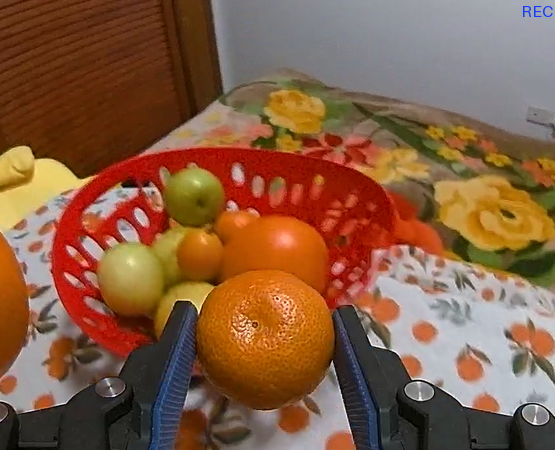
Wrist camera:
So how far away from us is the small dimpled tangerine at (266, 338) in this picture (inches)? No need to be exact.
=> 4 inches
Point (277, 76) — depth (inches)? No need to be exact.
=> 55 inches
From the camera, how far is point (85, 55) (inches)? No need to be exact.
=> 37 inches
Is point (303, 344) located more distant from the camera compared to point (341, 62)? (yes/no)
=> no
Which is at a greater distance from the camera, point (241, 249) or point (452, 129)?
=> point (452, 129)
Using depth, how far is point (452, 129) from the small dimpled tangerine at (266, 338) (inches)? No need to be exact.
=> 48 inches
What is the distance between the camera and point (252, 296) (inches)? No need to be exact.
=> 4 inches
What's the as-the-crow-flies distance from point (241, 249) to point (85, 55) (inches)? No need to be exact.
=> 37 inches
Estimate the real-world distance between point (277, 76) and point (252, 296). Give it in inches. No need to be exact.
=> 55 inches
